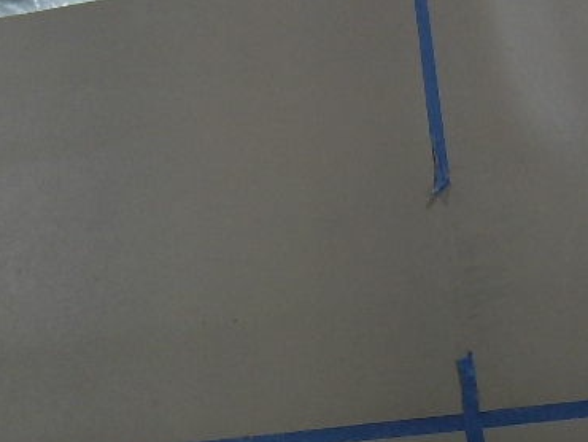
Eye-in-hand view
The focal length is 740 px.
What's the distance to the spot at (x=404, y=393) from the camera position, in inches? 16.9 in
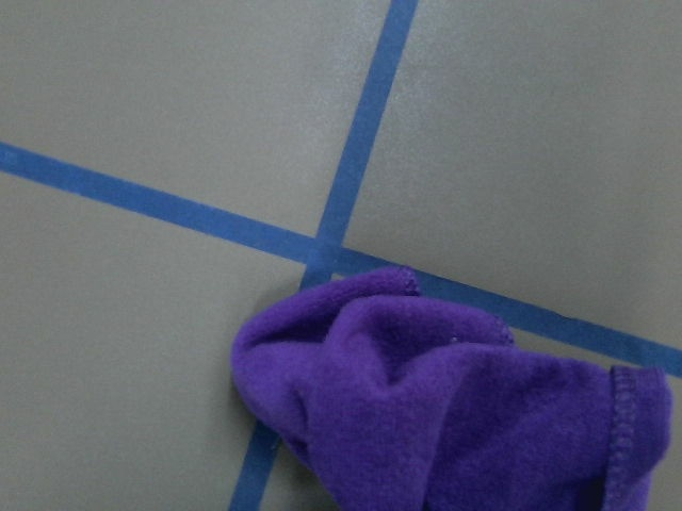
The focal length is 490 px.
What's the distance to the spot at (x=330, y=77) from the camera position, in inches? 7.4 in
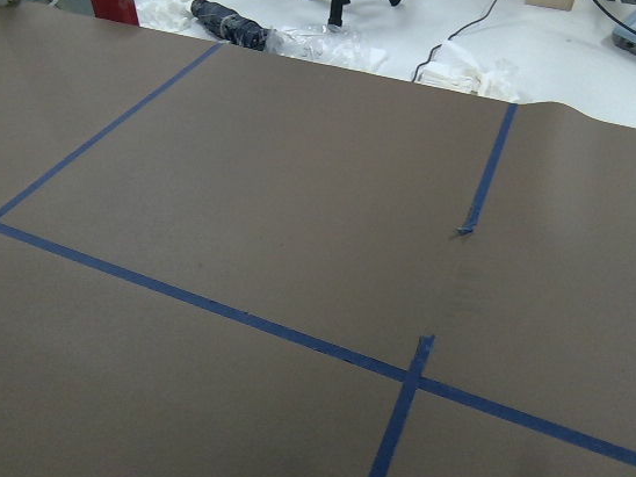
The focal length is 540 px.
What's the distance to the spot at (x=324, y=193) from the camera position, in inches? 20.5 in
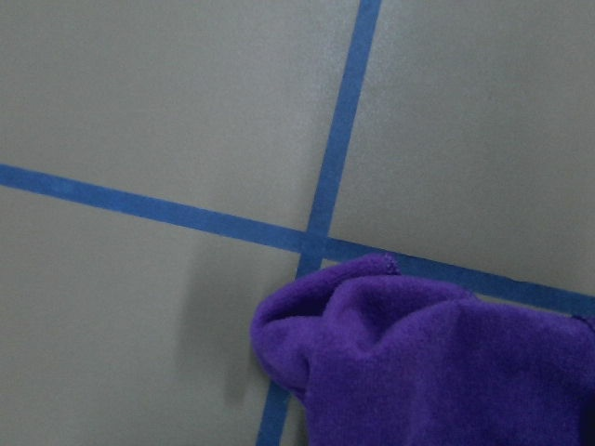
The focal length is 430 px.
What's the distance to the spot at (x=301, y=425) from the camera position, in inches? 7.5 in
